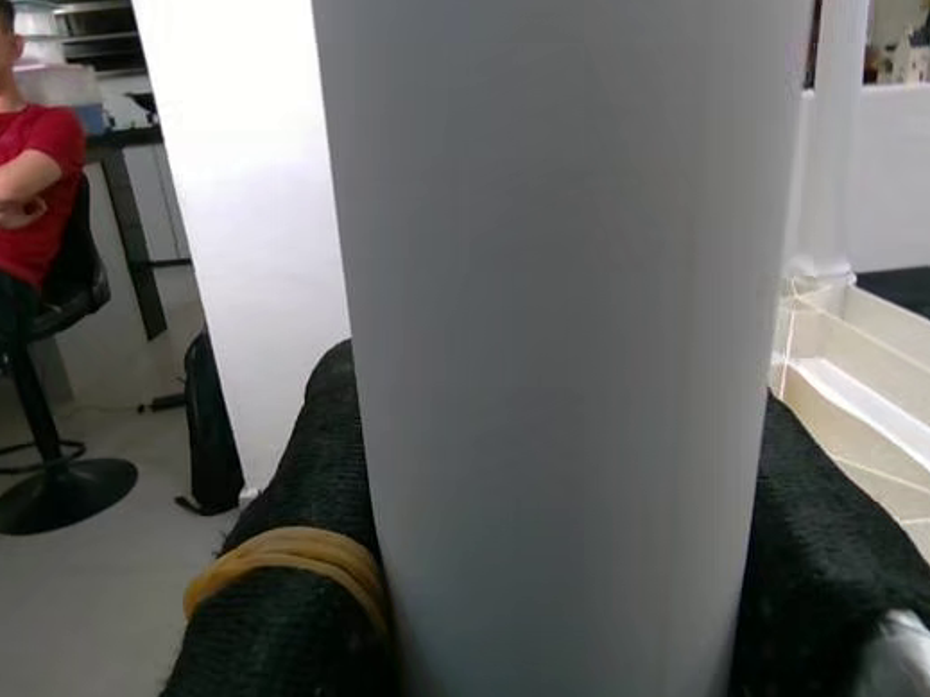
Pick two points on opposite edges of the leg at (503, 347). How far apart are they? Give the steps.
Actual span ≈ 3.4 cm
Opposite edges: (355, 347), (771, 347)
Apparent span = 771 - 355 = 416 px
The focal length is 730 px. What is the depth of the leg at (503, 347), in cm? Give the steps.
Distance = focal length * actual span / apparent span = 730 * 3.4 / 416 = 6.0 cm
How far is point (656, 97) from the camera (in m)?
0.053
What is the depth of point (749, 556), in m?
0.063
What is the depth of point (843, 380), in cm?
46.4
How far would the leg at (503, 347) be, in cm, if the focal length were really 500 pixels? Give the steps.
Distance = focal length * actual span / apparent span = 500 * 3.4 / 416 = 4.1 cm
